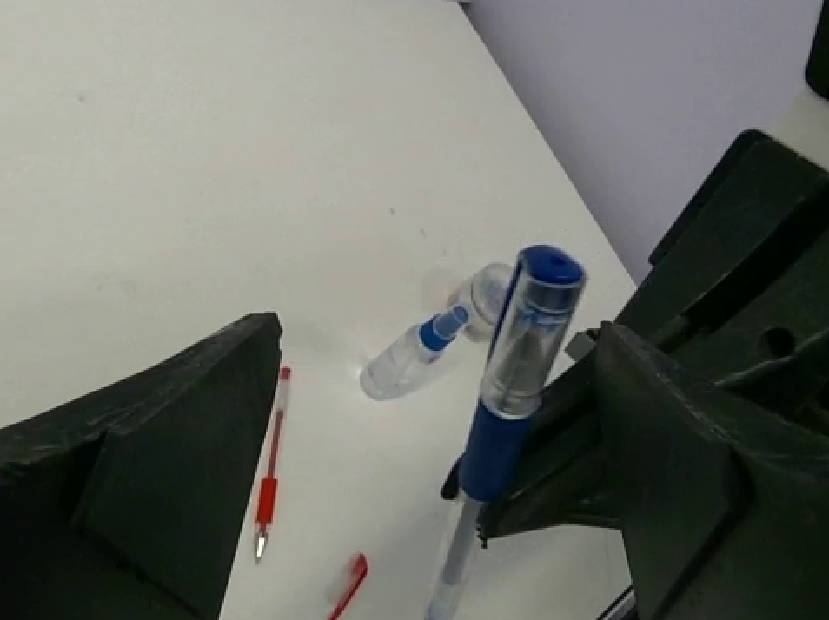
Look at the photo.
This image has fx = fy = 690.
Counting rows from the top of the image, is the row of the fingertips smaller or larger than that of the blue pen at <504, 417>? smaller
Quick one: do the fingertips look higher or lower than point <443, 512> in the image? higher
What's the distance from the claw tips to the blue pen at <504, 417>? 2.9 cm
